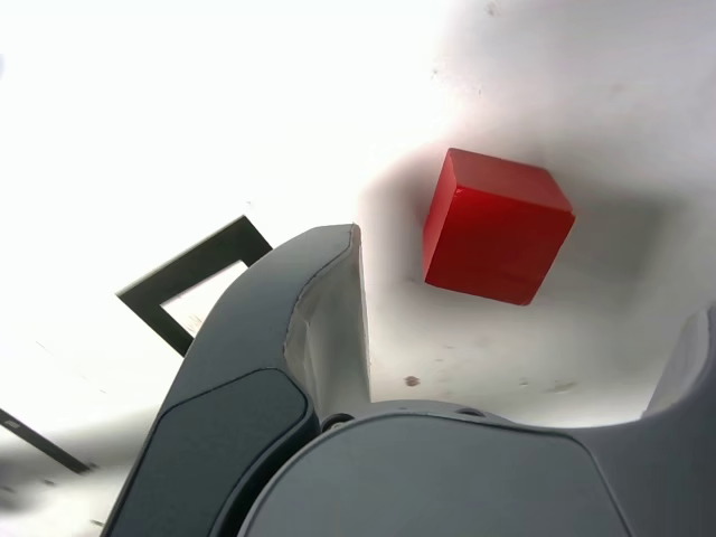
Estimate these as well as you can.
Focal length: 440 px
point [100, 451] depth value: 13.0 in
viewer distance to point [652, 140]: 6.3 in
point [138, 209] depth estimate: 8.1 in
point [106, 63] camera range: 6.7 in
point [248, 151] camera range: 7.2 in
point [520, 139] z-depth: 6.6 in
